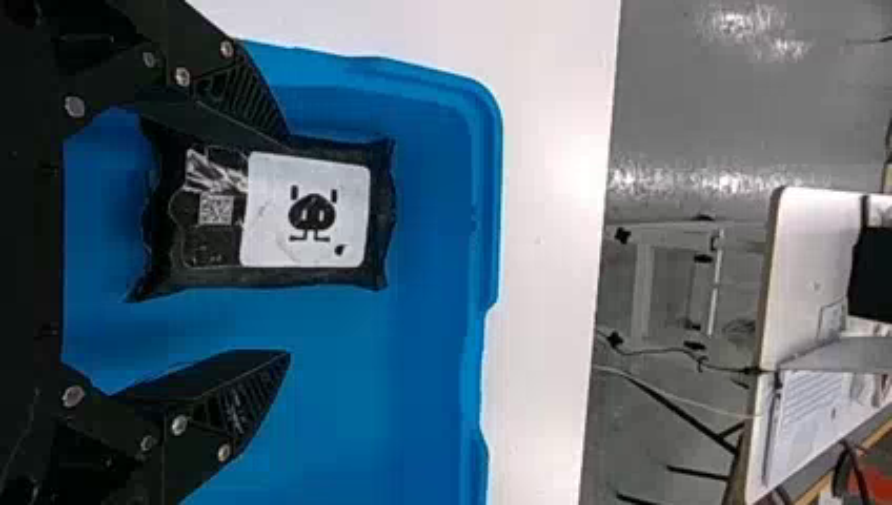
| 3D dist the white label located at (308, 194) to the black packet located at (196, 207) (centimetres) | 5 |
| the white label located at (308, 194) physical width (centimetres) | 6 |
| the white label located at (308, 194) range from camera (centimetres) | 23 |
